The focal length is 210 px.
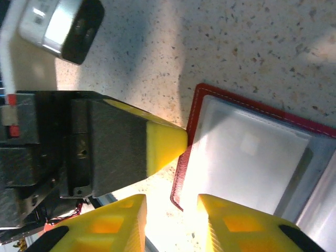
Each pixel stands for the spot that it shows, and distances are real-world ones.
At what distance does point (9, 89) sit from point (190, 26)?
11.5 centimetres

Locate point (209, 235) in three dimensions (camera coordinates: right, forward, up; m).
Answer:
(0.013, 0.068, -0.036)

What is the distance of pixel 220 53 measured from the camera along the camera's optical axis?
12.5 cm

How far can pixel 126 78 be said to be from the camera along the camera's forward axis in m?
0.207

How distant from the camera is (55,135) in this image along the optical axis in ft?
0.366

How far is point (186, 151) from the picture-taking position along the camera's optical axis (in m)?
0.155

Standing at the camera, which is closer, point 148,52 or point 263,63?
point 263,63

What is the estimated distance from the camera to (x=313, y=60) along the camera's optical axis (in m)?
0.091

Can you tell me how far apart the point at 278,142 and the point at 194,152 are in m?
0.059

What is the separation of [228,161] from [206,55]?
68 mm

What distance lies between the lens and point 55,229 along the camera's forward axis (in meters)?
0.062

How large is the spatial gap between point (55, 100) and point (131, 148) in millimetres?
49

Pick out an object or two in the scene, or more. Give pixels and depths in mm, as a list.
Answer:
- pale card (246, 157): 111 mm

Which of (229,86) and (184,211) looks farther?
(184,211)

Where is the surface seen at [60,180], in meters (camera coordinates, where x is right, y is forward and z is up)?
(-0.066, 0.125, -0.032)

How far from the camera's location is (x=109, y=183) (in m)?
0.123

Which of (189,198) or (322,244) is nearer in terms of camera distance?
(322,244)

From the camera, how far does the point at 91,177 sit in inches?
4.84
